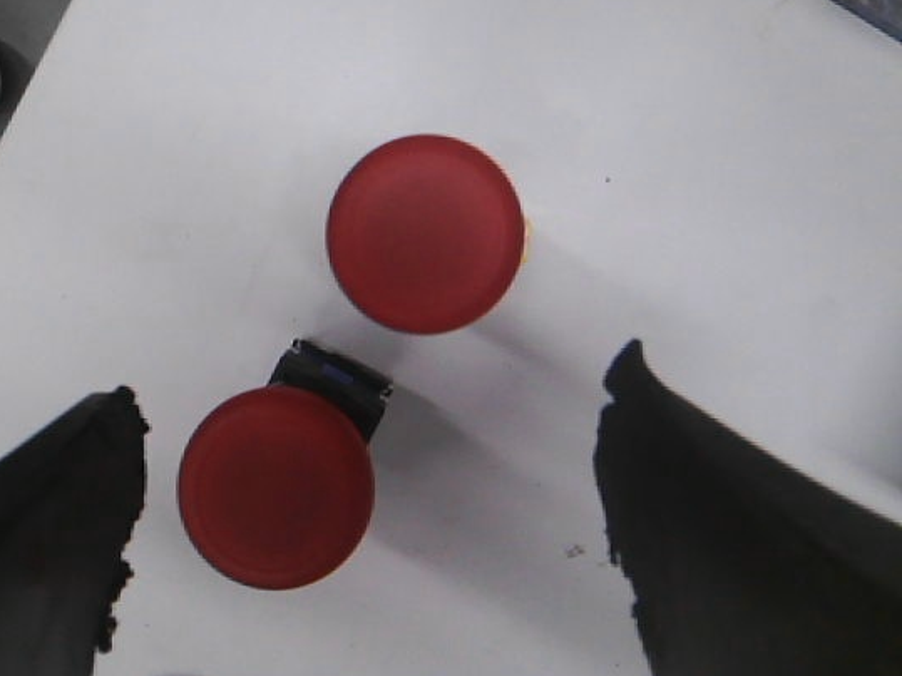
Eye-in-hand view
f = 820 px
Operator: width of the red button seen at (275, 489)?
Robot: 37 mm.
